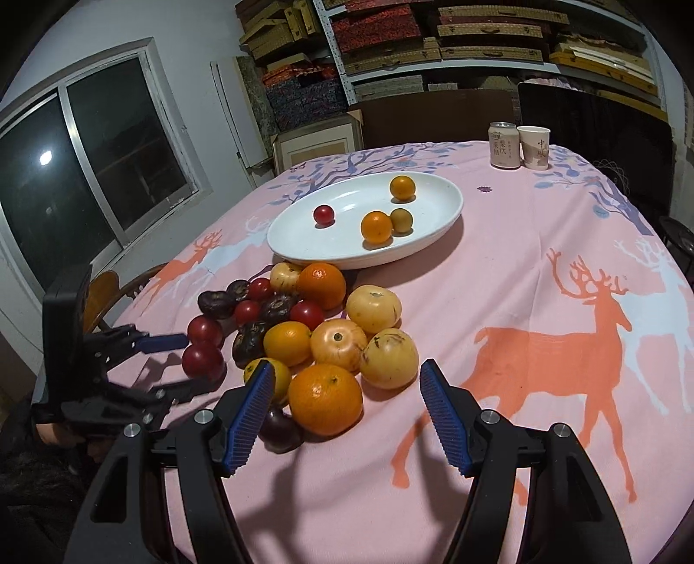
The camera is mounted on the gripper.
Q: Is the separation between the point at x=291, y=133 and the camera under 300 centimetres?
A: Yes
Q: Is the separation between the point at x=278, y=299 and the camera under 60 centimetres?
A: Yes
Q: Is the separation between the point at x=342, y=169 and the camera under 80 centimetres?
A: Yes
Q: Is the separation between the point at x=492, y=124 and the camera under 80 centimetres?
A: Yes
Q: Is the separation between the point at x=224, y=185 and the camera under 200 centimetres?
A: Yes
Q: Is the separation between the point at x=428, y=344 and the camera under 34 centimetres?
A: Yes
